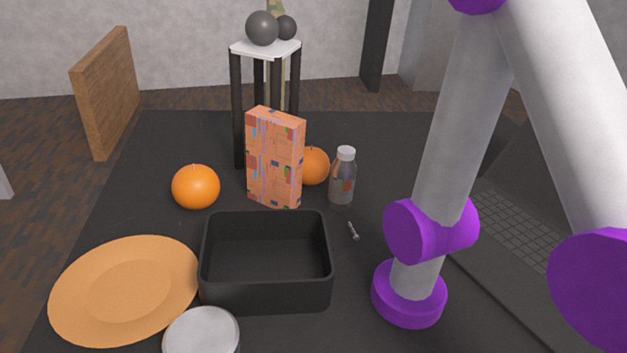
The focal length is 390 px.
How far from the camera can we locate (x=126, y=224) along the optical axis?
626mm

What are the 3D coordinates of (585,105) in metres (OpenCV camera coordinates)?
(0.174, -0.046, 0.248)

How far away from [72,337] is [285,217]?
11.91 inches

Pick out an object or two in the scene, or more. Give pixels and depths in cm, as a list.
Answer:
- bottle (342,179): 65.3 cm
- box (274,157): 62.1 cm
- ball (262,28): 61.8 cm
- bin (264,258): 58.3 cm

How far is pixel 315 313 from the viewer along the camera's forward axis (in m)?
0.515

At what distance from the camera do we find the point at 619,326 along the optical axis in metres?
0.228

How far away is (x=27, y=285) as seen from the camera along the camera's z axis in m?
1.479

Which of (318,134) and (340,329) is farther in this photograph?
(318,134)

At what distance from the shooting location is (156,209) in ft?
2.170

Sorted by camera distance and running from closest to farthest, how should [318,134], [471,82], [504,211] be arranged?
[471,82] → [504,211] → [318,134]

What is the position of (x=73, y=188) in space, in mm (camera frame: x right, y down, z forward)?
(-1222, 62, 1968)

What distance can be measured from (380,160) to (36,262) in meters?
1.513

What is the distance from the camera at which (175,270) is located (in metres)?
0.548

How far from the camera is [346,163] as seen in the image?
64.3cm

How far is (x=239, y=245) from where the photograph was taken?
60.2cm

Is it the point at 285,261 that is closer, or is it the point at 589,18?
the point at 589,18

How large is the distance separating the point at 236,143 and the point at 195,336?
0.388m

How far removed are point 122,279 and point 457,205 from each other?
17.55 inches
